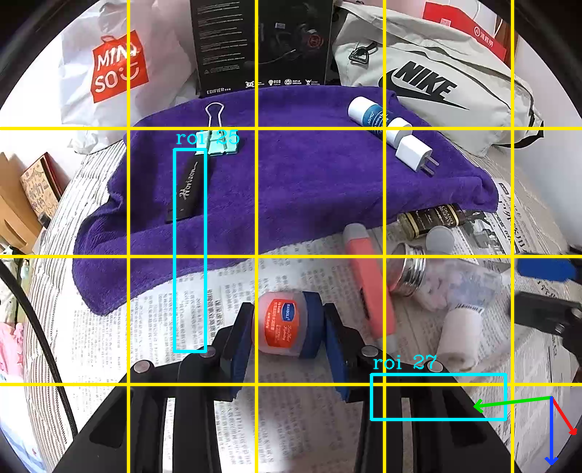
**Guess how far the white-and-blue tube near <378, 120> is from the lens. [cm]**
around 19.9cm

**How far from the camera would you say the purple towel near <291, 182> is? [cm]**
around 17.5cm

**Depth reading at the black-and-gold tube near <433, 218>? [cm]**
around 15.4cm

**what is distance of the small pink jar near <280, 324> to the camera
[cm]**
around 10.4cm

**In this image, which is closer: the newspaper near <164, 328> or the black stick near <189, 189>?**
the newspaper

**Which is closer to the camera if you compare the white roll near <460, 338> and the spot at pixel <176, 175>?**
the white roll near <460, 338>

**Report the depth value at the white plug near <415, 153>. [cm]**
around 17.7cm

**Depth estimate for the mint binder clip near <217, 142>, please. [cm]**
around 18.9cm

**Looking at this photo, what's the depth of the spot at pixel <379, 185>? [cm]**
around 13.0cm

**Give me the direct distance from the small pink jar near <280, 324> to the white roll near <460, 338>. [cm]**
around 10.4cm

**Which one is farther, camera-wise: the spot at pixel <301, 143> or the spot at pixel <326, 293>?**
the spot at pixel <301, 143>

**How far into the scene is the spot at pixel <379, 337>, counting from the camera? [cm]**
around 11.2cm

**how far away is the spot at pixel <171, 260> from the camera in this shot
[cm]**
around 12.3cm

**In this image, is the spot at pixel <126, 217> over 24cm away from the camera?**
no

